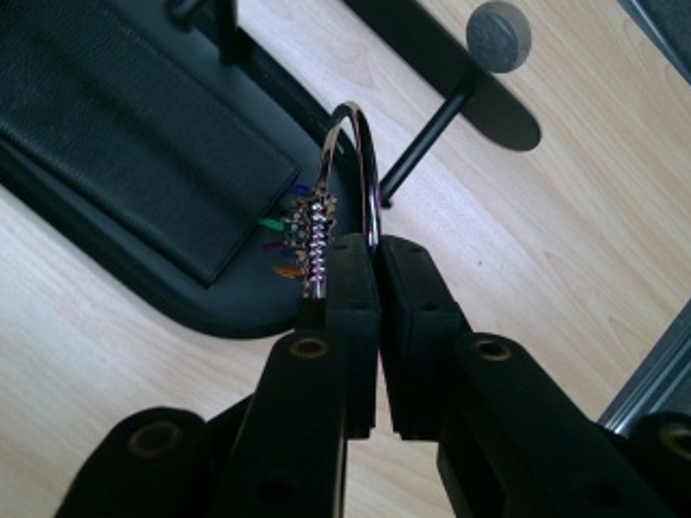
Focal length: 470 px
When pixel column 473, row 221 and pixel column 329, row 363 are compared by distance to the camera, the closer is pixel column 329, row 363.
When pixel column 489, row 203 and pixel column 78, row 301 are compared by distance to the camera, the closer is pixel column 78, row 301.
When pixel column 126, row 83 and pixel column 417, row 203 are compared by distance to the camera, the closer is pixel column 126, row 83.
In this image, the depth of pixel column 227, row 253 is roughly 12 inches.
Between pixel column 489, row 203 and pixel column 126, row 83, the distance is 10 inches.
